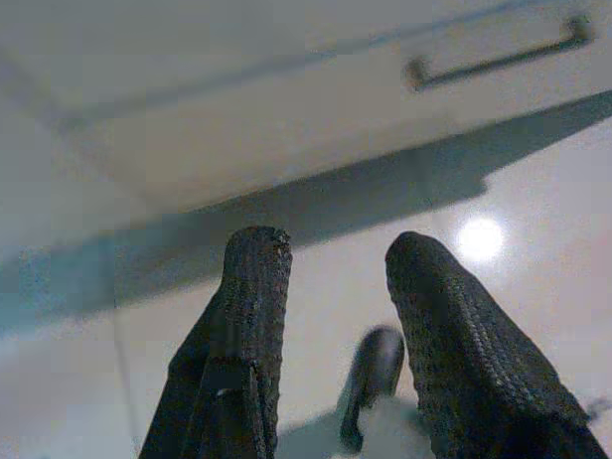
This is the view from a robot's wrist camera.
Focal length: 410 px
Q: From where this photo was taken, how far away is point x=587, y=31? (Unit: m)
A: It's 0.404 m away.
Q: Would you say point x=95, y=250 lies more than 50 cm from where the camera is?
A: Yep
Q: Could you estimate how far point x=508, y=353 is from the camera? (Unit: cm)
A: 6.3 cm, roughly.
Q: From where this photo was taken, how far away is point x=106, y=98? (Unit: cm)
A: About 30.6 cm from the camera.
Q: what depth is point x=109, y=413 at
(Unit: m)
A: 0.657 m or so.
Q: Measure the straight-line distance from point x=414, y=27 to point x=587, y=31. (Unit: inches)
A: Somewhere around 8.2 in.
